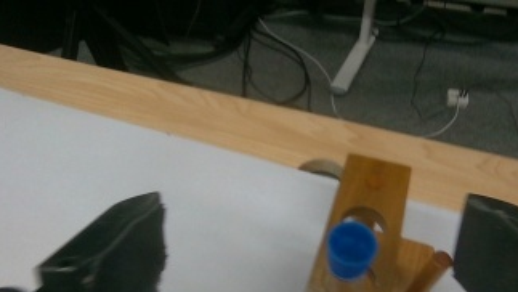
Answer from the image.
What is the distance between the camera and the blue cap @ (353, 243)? About 117 millimeters.
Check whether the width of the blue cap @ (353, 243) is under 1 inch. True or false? True.
